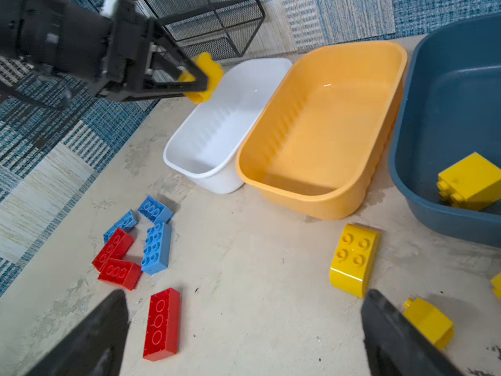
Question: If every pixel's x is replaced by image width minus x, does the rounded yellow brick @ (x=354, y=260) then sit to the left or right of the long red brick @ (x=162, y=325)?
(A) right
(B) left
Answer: (B) left

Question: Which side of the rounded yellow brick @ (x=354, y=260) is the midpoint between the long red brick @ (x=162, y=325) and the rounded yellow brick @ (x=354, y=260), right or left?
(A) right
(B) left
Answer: (B) left

